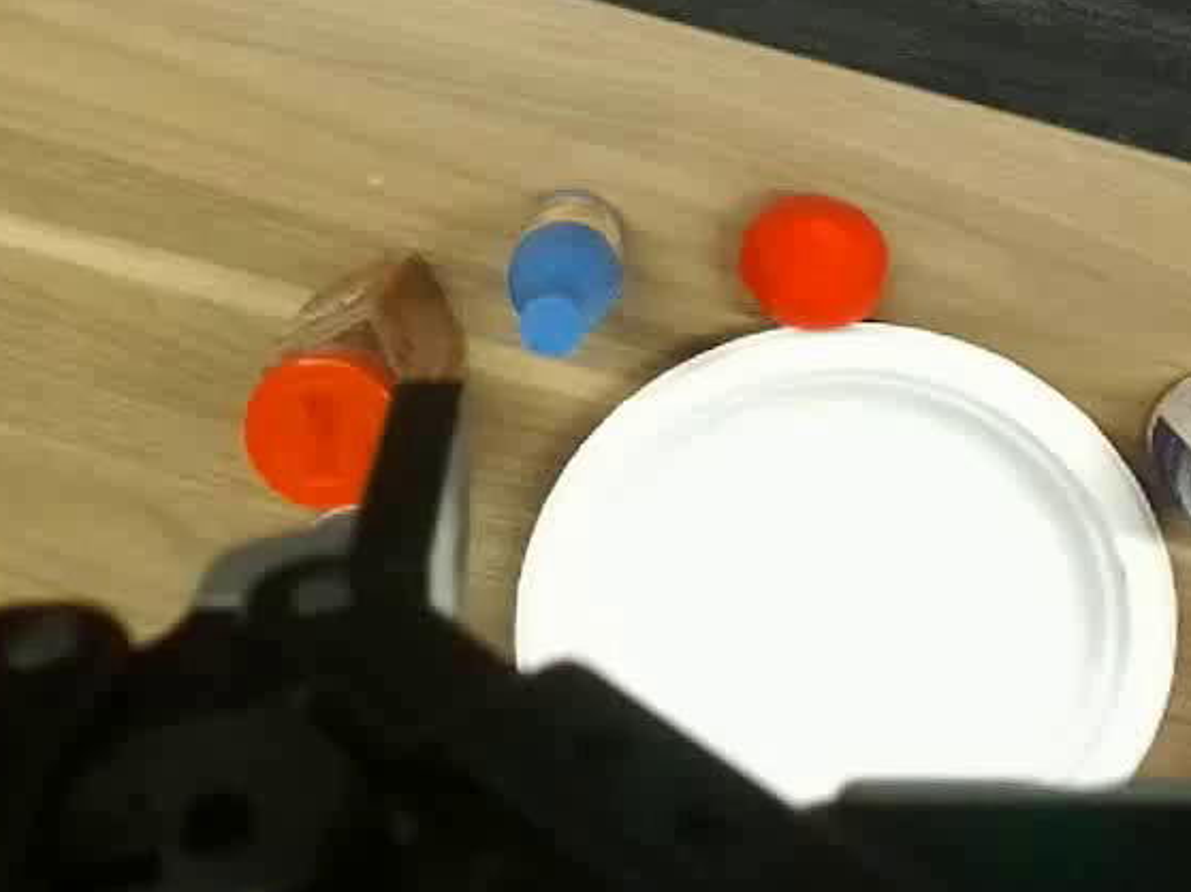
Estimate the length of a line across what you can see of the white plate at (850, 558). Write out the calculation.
Actual size ~ 21.2 cm
Opposite edges: (522, 580), (1161, 545)
Size in pixels = sqrt((1161 - 522)**2 + (580 - 545)**2) = 640 px
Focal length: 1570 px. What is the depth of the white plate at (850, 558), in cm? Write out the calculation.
Distance from the camera = focal length * actual size / size in pixels = 1570 * 21.2 / 640 = 52.0 cm
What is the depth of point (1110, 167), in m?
0.51
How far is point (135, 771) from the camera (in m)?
0.11
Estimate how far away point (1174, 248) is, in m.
0.51
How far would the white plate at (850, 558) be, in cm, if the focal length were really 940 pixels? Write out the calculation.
Distance from the camera = focal length * actual size / size in pixels = 940 * 21.2 / 640 = 31.1 cm
